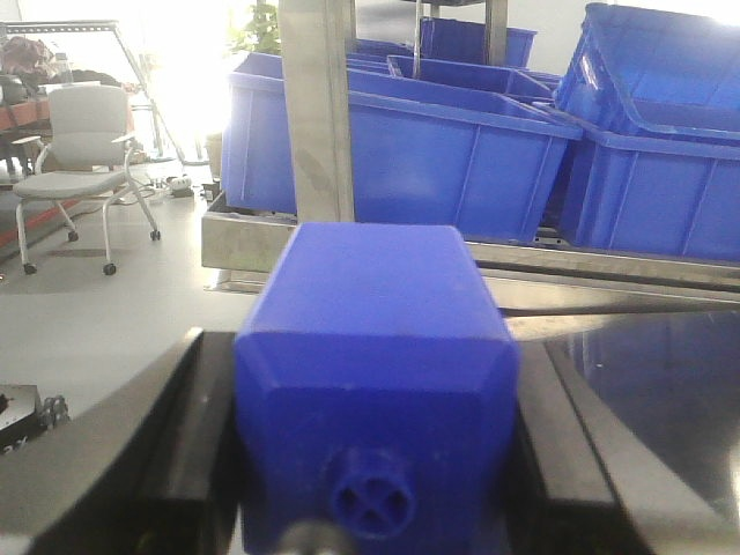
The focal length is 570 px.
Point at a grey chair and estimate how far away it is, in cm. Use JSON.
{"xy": [81, 152], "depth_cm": 253.0}
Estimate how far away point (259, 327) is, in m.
0.08
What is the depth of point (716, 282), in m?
0.75
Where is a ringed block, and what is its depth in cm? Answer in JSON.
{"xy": [376, 300], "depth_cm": 9.1}
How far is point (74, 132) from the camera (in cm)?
257.9
